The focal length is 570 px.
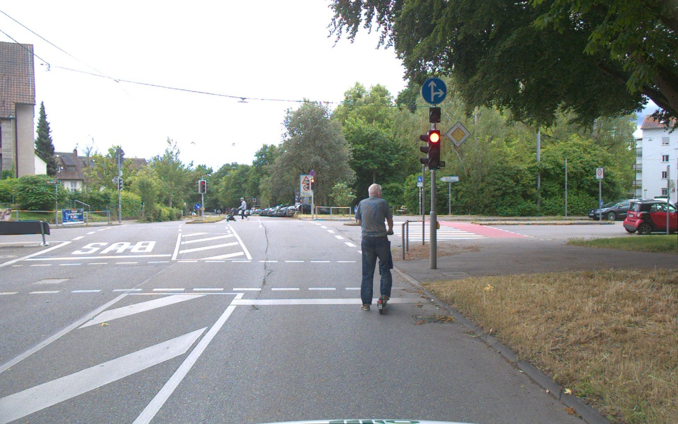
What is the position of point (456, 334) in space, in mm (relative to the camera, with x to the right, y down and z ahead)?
(1375, 1474, 7029)

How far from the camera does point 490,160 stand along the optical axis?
43465 millimetres

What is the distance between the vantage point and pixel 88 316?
7828 mm

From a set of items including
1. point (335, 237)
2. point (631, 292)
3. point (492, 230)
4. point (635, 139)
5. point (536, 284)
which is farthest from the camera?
point (635, 139)

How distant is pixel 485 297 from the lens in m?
8.10

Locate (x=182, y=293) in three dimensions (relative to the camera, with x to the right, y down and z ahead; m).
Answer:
(-2.84, 1.41, 9.99)

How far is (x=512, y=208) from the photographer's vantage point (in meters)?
43.8

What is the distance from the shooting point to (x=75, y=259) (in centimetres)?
1595

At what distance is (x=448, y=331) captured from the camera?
7088 millimetres

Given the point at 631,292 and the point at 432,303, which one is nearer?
the point at 631,292

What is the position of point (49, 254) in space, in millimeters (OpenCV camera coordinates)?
(-9062, 1334, 17518)

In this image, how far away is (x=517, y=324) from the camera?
21.5 ft

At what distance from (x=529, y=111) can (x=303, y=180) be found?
38201 mm

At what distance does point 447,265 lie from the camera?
554 inches

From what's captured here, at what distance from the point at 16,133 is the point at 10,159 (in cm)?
314

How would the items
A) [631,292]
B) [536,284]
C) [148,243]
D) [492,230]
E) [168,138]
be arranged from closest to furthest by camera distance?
[631,292]
[536,284]
[148,243]
[492,230]
[168,138]

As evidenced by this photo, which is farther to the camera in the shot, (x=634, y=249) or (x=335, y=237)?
(x=335, y=237)

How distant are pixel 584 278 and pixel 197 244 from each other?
14466 millimetres

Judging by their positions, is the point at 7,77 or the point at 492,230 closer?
the point at 492,230

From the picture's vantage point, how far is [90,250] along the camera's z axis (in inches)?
728

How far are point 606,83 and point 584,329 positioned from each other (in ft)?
44.9

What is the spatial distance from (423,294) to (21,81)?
47225 mm

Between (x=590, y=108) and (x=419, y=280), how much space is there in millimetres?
10961
